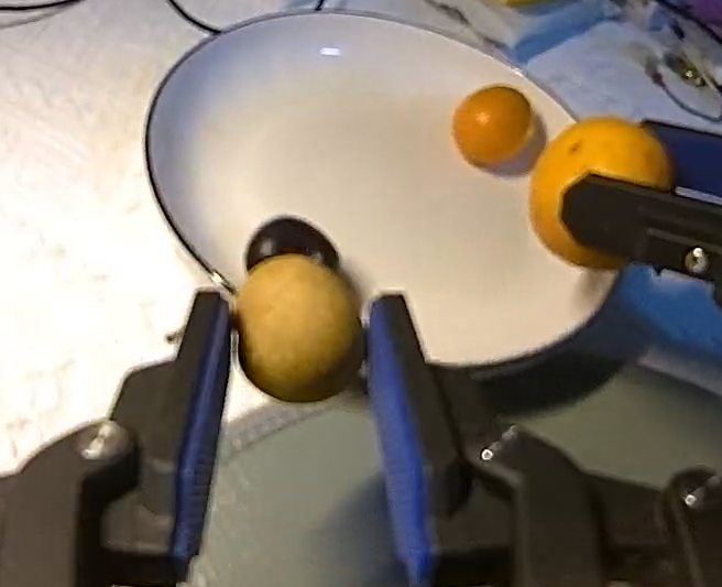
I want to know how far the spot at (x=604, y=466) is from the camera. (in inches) Approximately 8.1 in.
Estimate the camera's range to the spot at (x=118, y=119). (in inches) 9.8 in or so.
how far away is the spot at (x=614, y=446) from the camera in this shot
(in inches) The spot at (x=614, y=446) sits about 8.3 in away.
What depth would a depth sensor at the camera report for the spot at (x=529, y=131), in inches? Somewhere near 10.4 in.
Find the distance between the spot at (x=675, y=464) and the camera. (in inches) Somewhere near 8.3 in.
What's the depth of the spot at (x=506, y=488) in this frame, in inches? 3.0 in from the camera.
